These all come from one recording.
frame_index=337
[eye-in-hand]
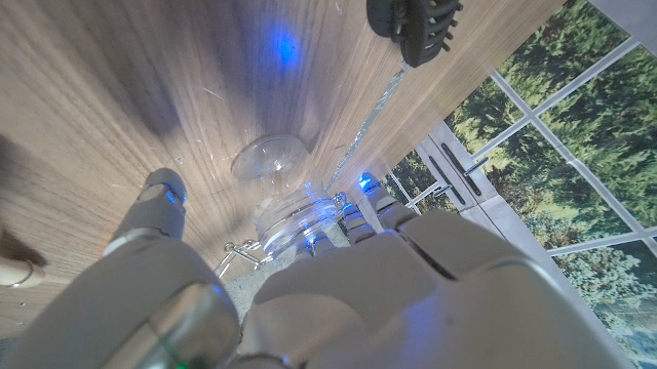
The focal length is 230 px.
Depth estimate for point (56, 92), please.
98 millimetres
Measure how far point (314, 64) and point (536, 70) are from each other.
374 millimetres
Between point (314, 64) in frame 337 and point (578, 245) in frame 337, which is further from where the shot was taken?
Point (578, 245) in frame 337
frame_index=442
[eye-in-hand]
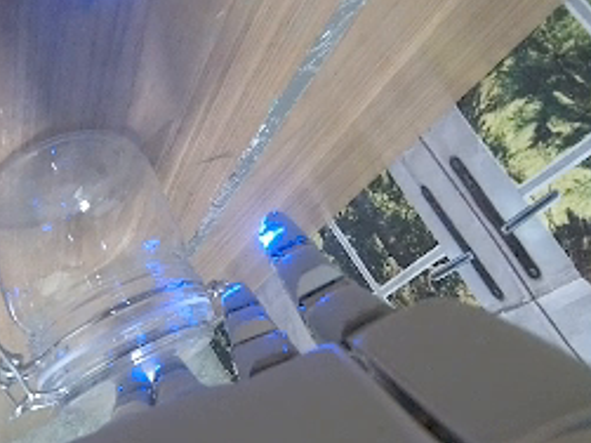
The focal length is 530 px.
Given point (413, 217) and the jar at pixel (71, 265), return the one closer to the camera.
The jar at pixel (71, 265)
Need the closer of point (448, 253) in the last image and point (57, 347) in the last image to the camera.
Point (57, 347) in the last image
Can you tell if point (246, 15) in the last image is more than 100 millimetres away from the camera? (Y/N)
Y
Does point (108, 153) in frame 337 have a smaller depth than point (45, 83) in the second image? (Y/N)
Y
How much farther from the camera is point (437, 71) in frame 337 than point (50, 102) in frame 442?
100 millimetres
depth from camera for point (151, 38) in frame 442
183 millimetres
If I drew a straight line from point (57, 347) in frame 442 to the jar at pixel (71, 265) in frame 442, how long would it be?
25 millimetres
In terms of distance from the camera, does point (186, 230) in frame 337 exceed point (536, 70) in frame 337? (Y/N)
N
